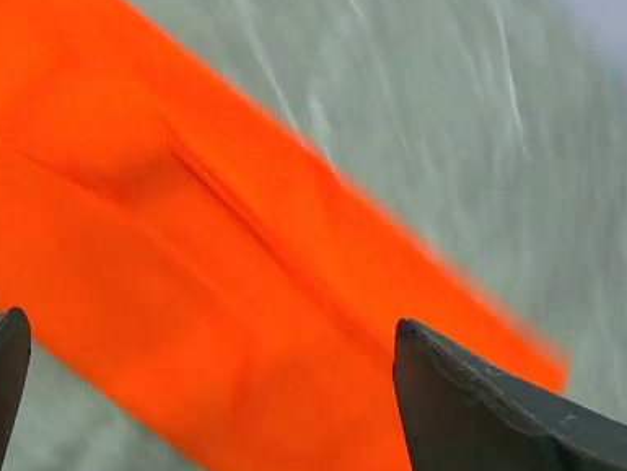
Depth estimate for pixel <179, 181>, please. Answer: 17.6 inches
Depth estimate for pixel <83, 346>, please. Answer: 14.8 inches
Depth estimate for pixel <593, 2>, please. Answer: 29.2 inches
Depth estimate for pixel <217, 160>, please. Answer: 18.4 inches
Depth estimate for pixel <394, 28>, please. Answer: 24.3 inches
